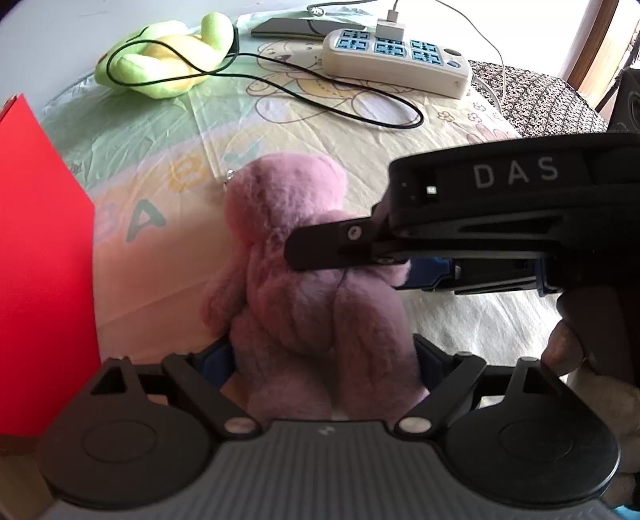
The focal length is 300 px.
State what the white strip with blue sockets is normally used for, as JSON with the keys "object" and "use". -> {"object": "power strip", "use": "supplying electricity to several plugged-in devices"}
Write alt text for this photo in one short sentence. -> A black gripper reaches around a soft pink toy on a pastel patterned cloth.
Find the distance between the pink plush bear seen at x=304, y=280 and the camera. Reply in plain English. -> Depth: 4.6 in.
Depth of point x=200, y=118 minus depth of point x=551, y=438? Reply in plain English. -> Point x=200, y=118 is 7.6 in farther back.
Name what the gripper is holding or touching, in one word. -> Plush
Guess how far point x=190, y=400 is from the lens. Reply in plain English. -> Roughly 2.7 in from the viewpoint.
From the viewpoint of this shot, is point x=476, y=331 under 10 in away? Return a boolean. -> True
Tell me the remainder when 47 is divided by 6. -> The remainder is 5.
